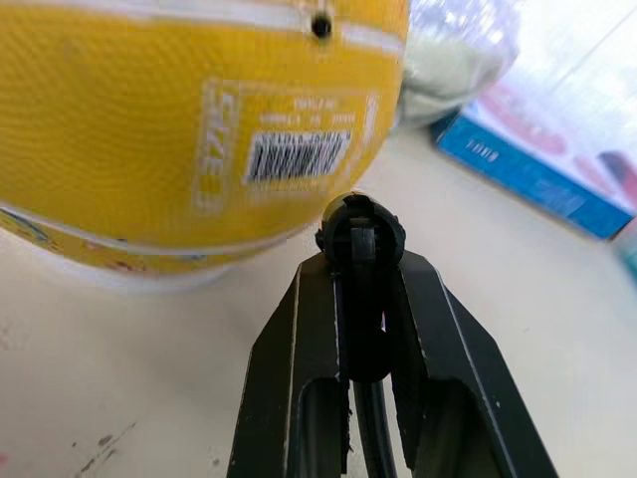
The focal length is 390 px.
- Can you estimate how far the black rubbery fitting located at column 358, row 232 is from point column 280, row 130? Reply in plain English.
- approx 0.03 metres
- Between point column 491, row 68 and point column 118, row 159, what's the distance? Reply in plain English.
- That's roughly 0.36 metres.
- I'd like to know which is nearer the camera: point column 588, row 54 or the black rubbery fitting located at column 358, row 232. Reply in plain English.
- That's the black rubbery fitting located at column 358, row 232.
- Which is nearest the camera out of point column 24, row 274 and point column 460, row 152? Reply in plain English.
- It looks like point column 24, row 274 is nearer.
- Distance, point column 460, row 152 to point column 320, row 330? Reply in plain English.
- Close to 0.36 metres.
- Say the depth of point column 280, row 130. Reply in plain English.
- 0.09 metres or so.
